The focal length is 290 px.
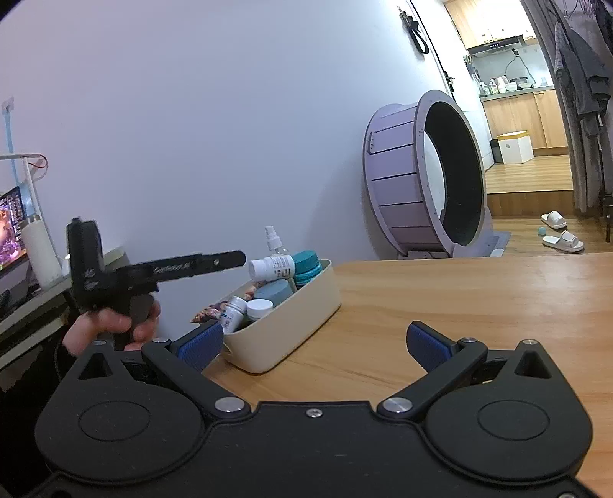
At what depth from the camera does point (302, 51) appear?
108.6cm

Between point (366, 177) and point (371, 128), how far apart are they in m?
0.243

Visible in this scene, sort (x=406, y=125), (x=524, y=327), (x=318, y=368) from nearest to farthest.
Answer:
1. (x=524, y=327)
2. (x=318, y=368)
3. (x=406, y=125)

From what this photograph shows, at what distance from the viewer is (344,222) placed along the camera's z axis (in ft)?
4.196

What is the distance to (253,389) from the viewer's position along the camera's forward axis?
1.016 ft

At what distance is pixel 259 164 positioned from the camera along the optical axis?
3.317ft

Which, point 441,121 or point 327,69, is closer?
point 327,69

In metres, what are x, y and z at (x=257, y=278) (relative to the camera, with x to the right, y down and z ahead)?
(-0.075, 0.033, 0.373)

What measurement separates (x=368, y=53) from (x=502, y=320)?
1674 mm

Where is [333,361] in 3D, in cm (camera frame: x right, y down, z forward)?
(2.2, 12.4, 31.4)

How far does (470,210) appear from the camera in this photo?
147.8 centimetres

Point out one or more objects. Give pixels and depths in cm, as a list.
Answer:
- bare wooden table (459, 299): 33.0 cm
- spray bottle (274, 239): 46.2 cm
- white pill bottle (270, 267): 37.8 cm
- cream container (291, 337): 34.9 cm

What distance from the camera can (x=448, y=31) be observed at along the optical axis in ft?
7.325

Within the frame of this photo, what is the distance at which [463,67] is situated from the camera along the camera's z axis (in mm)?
2344

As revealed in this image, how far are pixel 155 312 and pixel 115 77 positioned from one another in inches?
35.31

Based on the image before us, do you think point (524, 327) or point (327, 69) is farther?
point (327, 69)

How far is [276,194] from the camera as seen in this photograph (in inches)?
41.83

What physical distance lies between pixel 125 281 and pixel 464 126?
1.645 meters
